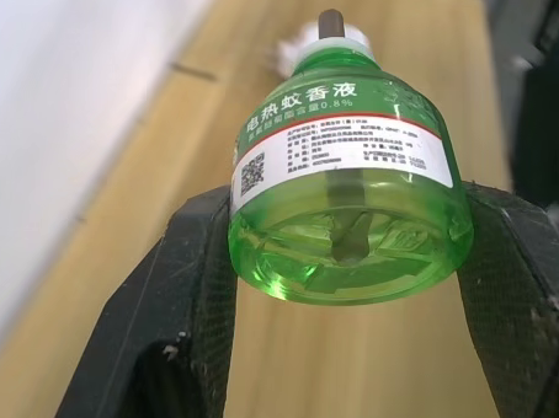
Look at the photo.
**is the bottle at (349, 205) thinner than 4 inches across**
yes

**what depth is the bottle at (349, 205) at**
2.8 inches

